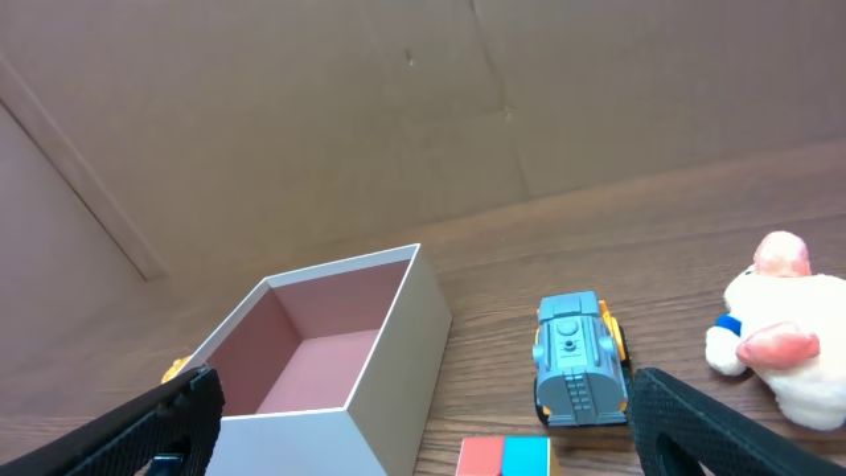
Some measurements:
If you average the pixel positions of the blue-and-yellow toy truck and the plush animal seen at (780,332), is the result to the left or right of the blue-and-yellow toy truck?
[1] right [2] left
1

To slide the blue-and-yellow toy truck away from the centre of the photo, which side of it should I push, right or left?
[1] right [2] left
2

Which direction of camera yaw, right or left, would bring the plush animal closer to the middle of the image?
[1] right [2] left
1

